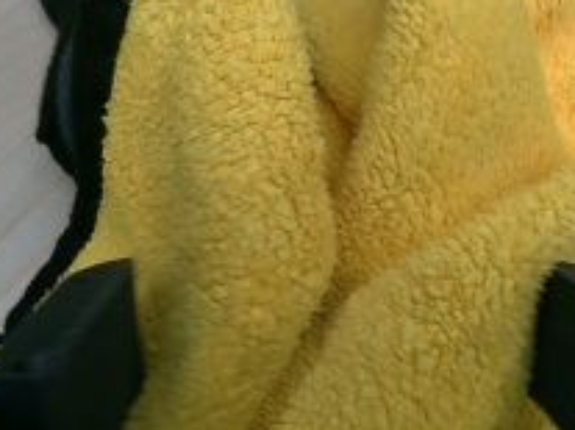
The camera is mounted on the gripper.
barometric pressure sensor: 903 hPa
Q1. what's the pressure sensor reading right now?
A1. 903 hPa

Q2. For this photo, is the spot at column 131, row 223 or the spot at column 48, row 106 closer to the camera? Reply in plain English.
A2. The closer one is the spot at column 131, row 223.

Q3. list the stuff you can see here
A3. a yellow cloth with a dark edge, two black gripper fingers and a pale surface.

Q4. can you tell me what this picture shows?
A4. a close-up of a crumpled, fluffy yellow cloth with dark edging on a pale surface, with the black gripper fingers at the bottom corners.

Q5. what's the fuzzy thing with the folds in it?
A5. it's a soft, fluffy yellow cloth with a dark edge.

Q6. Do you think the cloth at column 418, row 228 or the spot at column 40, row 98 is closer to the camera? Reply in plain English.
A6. Closer: the cloth at column 418, row 228

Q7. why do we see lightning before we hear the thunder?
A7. light travels much faster than sound, so the flash reaches us first.

